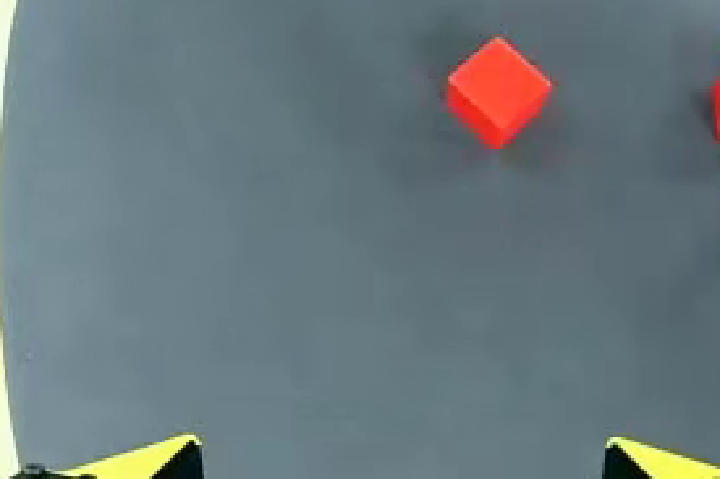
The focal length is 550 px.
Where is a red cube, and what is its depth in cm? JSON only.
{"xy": [493, 90], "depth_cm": 20.9}
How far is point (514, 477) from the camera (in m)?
0.21
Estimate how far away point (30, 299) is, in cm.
24.1
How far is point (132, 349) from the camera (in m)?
0.23
